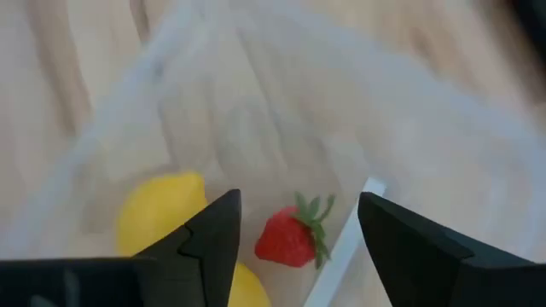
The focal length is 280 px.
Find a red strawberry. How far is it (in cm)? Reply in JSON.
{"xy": [291, 246], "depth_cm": 15.9}
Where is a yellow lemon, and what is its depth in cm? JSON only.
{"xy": [165, 200], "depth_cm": 13.4}
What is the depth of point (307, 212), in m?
0.169
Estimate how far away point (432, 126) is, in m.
0.179
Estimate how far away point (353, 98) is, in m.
0.183
